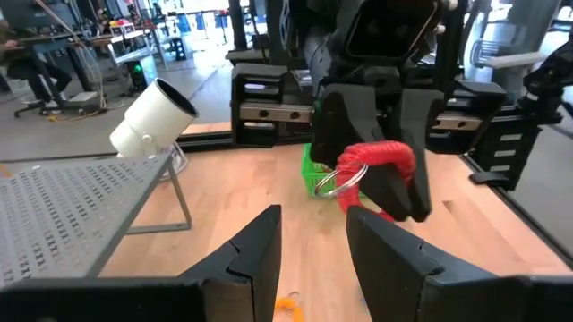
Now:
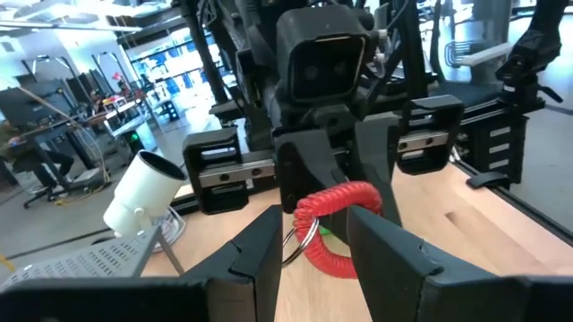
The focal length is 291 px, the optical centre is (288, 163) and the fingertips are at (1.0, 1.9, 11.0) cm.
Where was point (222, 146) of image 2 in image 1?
[267, 82]
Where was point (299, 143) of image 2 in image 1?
[346, 96]
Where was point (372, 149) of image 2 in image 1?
[413, 117]
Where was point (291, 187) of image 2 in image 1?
[325, 136]
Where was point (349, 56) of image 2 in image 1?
[413, 21]
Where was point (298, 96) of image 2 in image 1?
[352, 49]
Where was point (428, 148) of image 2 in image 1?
[456, 132]
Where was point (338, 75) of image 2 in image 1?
[399, 37]
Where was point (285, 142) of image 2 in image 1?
[333, 92]
